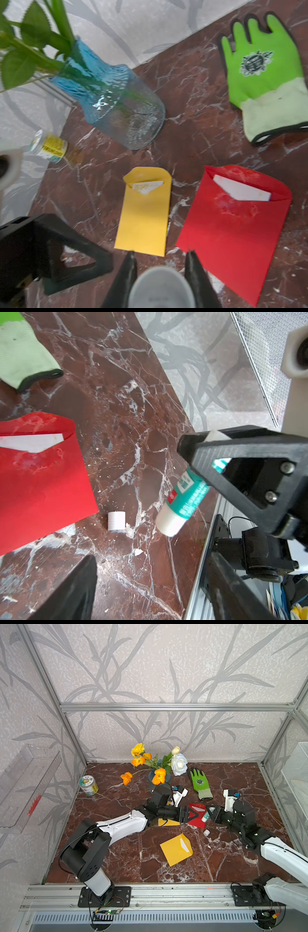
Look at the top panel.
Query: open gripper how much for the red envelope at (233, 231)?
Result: Something like 0.110 m.
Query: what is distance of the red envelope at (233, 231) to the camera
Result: The red envelope at (233, 231) sits about 0.229 m away.
